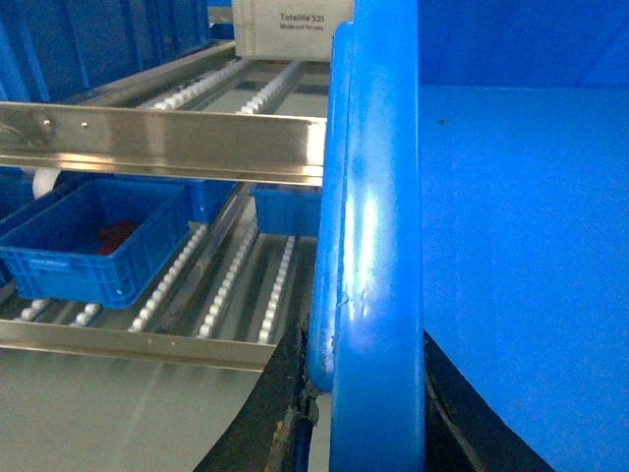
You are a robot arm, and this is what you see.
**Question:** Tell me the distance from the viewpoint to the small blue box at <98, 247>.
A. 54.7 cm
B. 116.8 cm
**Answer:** B. 116.8 cm

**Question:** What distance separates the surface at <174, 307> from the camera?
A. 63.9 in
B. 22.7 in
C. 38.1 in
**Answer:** C. 38.1 in

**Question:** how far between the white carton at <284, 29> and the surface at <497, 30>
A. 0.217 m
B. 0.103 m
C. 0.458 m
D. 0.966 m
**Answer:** D. 0.966 m

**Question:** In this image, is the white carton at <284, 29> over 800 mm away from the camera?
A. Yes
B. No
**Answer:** A. Yes

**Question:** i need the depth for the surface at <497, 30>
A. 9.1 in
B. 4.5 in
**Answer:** A. 9.1 in

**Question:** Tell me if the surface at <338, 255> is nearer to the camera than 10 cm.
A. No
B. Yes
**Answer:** B. Yes

